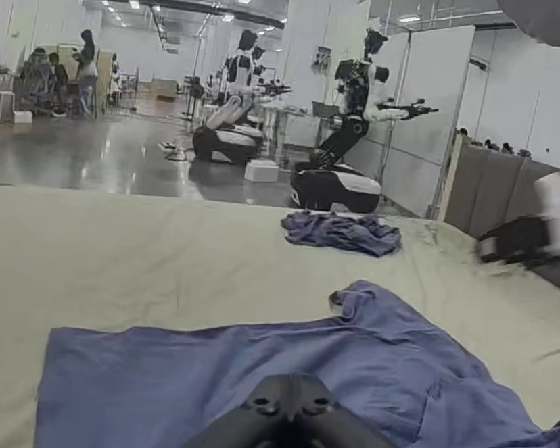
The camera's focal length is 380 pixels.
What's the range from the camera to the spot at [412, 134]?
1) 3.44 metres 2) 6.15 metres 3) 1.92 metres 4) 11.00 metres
1
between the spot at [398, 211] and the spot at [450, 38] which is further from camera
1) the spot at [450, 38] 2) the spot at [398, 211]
2
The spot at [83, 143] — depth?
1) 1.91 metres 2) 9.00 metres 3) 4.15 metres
3
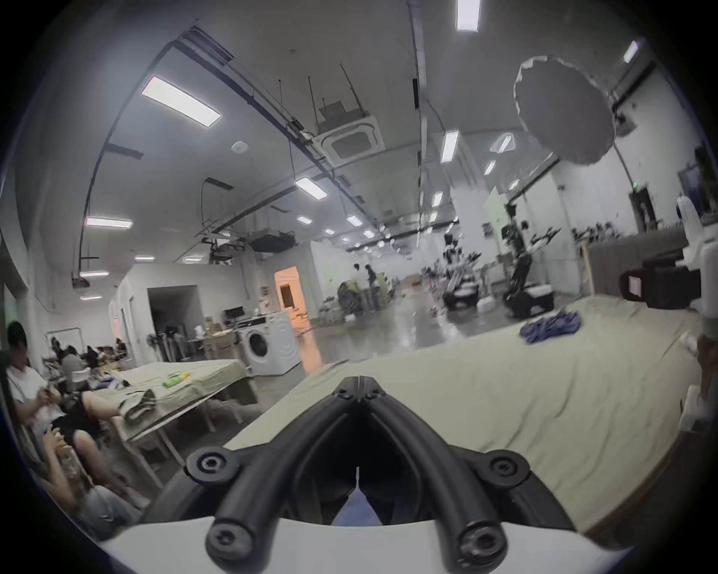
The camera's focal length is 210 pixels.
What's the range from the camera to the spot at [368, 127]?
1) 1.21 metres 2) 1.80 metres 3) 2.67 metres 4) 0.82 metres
3
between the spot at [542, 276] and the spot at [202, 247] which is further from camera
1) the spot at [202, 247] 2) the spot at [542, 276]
1
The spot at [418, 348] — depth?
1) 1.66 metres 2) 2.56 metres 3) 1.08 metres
2
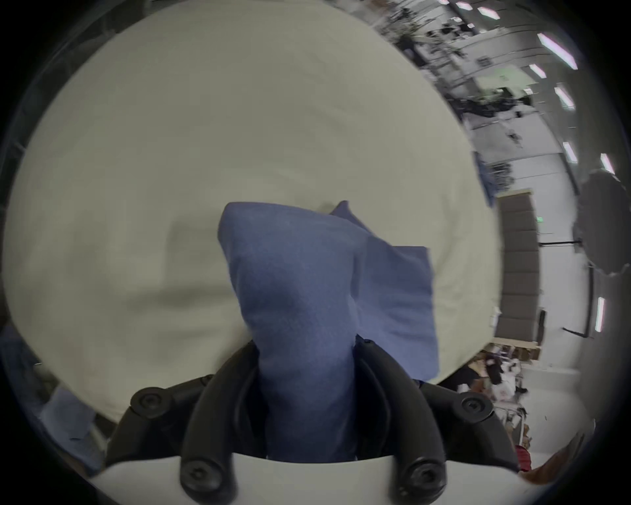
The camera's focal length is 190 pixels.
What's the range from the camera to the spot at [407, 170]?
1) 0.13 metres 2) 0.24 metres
2
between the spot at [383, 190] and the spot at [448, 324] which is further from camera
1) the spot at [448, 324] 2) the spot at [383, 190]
1
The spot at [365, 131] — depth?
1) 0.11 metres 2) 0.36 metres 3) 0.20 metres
3
